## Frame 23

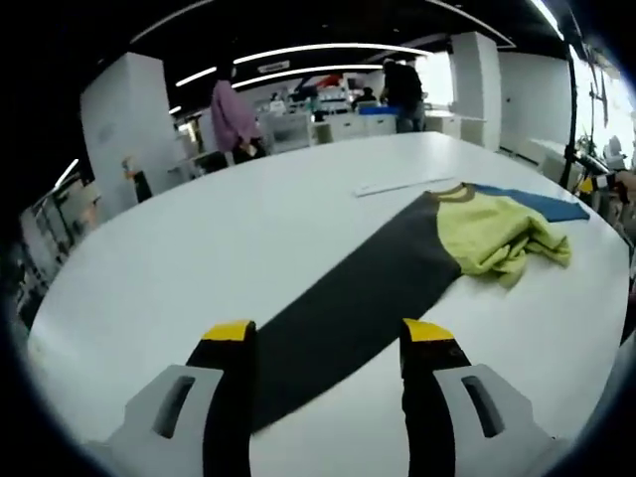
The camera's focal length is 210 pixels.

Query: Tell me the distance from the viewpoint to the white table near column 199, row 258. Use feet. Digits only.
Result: 1.1
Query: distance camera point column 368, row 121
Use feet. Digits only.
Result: 6.9
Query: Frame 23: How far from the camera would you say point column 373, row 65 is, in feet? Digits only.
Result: 13.9
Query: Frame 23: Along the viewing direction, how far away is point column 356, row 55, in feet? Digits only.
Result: 13.2
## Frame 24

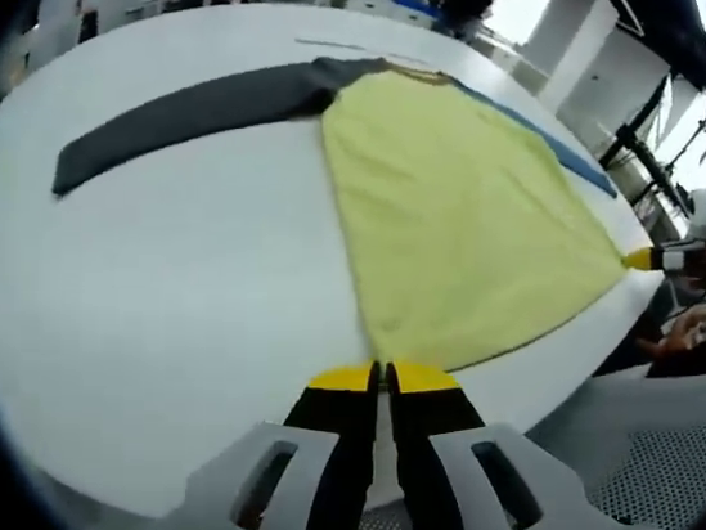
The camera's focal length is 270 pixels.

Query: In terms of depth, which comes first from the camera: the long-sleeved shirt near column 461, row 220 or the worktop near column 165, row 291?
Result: worktop
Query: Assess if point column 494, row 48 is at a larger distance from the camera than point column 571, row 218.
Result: yes
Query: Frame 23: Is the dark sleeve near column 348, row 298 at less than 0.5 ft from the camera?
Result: no
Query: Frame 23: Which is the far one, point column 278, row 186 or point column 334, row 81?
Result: point column 334, row 81
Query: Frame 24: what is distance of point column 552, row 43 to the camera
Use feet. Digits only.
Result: 6.9
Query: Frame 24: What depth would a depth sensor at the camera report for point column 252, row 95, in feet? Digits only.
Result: 0.7
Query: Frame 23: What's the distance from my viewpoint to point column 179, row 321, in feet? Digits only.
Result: 0.7
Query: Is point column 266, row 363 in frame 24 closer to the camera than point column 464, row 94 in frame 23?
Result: yes
